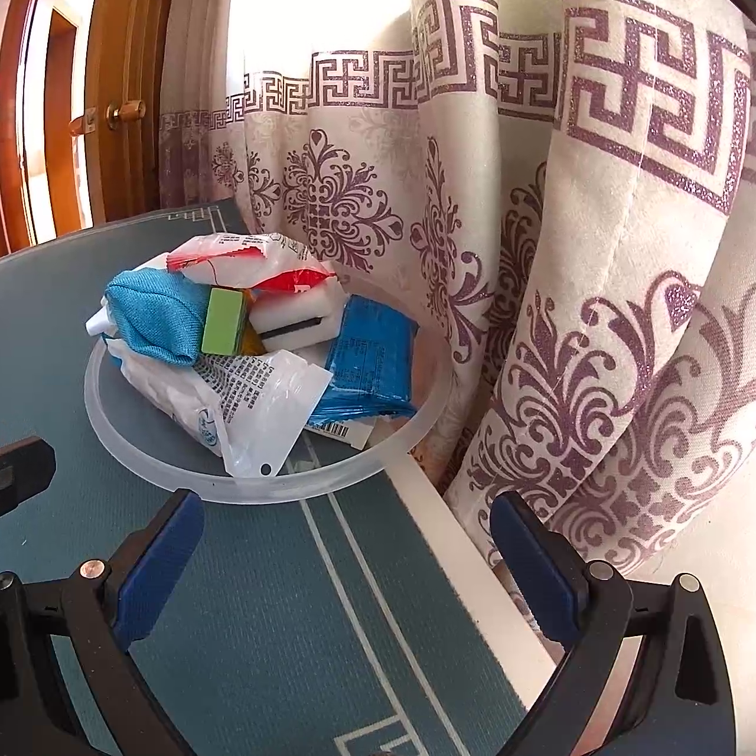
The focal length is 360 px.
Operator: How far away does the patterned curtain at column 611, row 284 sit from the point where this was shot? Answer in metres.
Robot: roughly 0.072m
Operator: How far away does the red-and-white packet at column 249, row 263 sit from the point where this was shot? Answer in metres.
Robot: roughly 0.149m
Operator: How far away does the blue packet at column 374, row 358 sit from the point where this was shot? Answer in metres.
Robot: roughly 0.187m
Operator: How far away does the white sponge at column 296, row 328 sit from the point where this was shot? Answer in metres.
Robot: roughly 0.192m
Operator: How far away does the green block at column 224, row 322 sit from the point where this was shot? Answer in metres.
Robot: roughly 0.151m
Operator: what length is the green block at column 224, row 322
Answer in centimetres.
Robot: roughly 2.9cm
